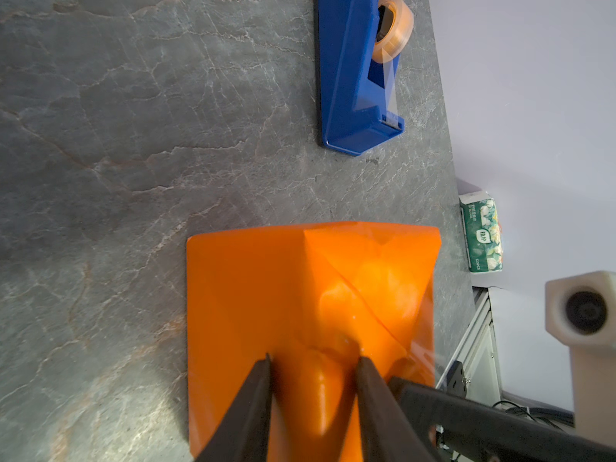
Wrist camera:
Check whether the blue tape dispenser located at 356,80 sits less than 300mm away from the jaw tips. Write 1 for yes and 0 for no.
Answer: 1
